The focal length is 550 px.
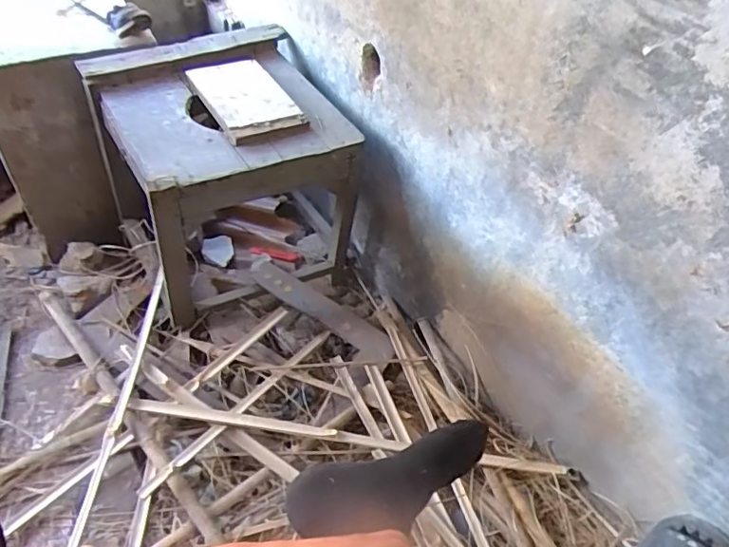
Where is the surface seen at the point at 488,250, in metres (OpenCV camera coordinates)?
(0.219, -0.041, 0.980)

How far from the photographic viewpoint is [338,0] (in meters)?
1.10

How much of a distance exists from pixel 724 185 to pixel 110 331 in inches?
42.95

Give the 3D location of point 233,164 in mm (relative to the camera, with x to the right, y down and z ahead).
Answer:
(-230, -192, 978)

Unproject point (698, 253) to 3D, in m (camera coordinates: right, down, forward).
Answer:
(0.401, -0.025, 0.667)

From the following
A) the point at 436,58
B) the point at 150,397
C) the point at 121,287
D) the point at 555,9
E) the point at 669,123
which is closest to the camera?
the point at 669,123

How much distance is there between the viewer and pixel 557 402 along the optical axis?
981mm

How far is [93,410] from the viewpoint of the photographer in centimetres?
104.6

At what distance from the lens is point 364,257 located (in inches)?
53.25

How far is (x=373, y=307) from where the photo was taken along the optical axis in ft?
4.38

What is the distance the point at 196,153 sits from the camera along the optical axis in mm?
985

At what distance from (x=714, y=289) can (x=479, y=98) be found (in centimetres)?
43.4

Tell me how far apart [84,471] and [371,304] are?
0.69 m

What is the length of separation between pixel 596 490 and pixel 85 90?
120.5 cm

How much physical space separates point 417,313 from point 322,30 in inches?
25.57

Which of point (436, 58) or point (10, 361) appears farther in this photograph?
point (10, 361)

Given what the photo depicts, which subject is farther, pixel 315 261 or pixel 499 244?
pixel 315 261

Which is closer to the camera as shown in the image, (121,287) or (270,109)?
(270,109)

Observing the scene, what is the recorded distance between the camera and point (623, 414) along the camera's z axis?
2.855ft

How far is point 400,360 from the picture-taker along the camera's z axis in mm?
1153

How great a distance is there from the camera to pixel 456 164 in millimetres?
968

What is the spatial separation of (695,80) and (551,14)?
8.05 inches

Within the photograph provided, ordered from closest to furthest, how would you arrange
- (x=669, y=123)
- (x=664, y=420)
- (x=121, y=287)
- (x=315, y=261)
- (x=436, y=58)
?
(x=669, y=123)
(x=664, y=420)
(x=436, y=58)
(x=121, y=287)
(x=315, y=261)
